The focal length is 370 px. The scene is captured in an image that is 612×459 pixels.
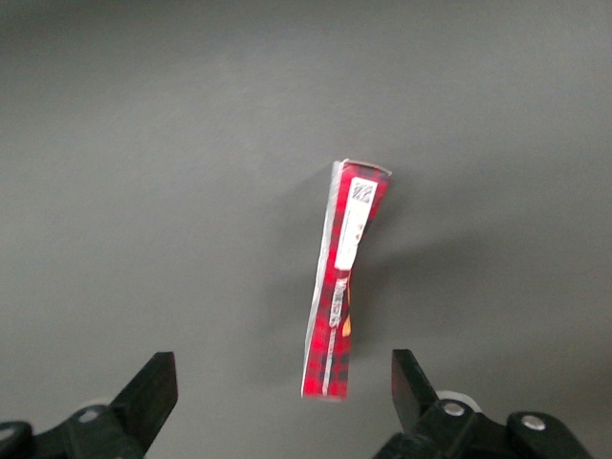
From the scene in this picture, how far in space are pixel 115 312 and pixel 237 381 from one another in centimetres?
16.5

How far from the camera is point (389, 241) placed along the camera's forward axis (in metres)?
0.408

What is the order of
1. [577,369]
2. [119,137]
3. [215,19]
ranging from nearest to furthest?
1. [215,19]
2. [119,137]
3. [577,369]

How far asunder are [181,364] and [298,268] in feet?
0.611

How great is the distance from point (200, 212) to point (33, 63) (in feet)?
0.733

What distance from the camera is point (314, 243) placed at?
1.346ft

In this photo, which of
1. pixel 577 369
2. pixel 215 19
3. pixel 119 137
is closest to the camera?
pixel 215 19

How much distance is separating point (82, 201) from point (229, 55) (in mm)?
224

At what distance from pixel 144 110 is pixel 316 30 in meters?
0.194

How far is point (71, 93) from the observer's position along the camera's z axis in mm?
383

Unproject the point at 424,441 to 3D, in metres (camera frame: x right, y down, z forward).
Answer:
(0.026, 0.047, 0.084)

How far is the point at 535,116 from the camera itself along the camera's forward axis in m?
0.379

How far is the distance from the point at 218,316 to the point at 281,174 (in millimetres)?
179

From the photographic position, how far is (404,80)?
0.375 metres

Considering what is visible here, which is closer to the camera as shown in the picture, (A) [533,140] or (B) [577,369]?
(A) [533,140]

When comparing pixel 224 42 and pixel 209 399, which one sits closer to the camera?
pixel 224 42

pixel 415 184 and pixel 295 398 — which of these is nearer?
pixel 415 184

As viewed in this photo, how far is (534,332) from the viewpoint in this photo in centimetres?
42.6

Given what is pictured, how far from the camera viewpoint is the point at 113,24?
1.211ft

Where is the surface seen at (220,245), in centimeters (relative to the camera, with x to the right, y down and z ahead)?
(-9.8, 1.2, 41.3)

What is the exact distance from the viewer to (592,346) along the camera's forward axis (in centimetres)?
42.8

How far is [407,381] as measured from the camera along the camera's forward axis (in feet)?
0.397

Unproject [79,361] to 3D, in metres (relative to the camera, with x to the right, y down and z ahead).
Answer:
(-0.276, 0.154, 0.444)
